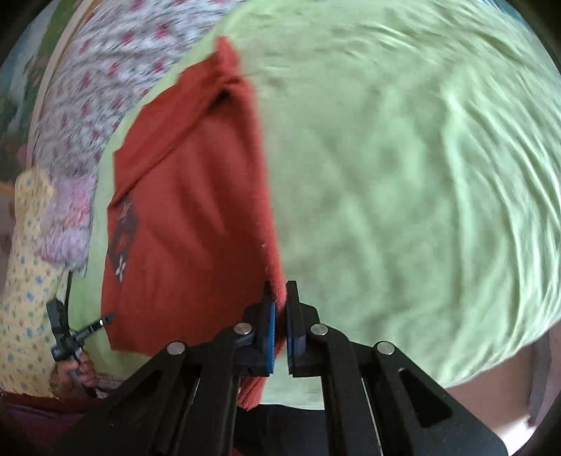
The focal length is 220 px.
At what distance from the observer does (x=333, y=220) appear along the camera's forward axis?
13.9 cm

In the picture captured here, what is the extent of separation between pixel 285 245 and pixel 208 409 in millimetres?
122

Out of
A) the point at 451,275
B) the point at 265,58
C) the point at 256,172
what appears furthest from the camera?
the point at 265,58

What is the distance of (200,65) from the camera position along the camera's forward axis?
1.129 feet

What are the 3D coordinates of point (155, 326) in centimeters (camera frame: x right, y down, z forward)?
(-16.4, 12.9, 23.5)

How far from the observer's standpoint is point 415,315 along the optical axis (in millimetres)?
98

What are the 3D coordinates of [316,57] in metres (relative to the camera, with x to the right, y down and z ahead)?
(0.044, -0.201, 0.186)

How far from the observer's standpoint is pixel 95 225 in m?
0.538

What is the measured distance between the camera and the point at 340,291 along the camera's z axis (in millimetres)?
126

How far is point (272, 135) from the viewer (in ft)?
0.605

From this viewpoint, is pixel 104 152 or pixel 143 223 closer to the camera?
pixel 143 223

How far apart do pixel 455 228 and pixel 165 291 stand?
288 millimetres

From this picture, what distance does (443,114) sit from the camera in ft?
0.356

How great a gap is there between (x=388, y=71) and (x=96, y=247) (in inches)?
30.61

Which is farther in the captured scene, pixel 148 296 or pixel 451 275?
pixel 148 296

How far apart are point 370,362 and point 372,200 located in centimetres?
9.9

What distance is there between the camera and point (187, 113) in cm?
31.1

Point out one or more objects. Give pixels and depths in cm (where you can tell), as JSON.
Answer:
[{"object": "sweater", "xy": [182, 218], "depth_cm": 23.8}, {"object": "green sheet", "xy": [403, 193], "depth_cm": 11.8}, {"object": "fuzzy pink cloth", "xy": [66, 224]}]
